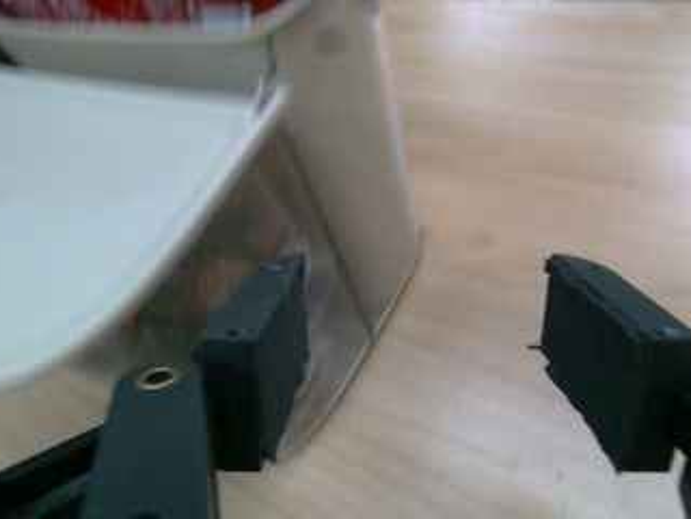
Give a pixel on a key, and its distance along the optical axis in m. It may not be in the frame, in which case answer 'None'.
None
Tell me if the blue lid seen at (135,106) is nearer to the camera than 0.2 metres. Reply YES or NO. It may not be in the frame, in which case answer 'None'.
None
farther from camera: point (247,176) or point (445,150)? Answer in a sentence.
I'd go with point (445,150).
